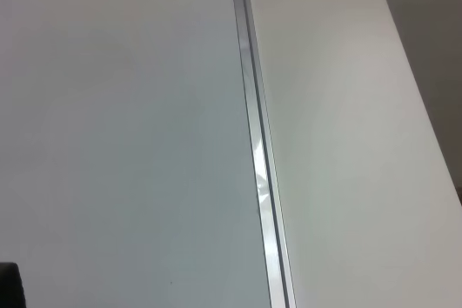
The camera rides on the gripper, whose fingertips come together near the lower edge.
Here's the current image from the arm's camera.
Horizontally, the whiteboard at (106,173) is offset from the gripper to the left.
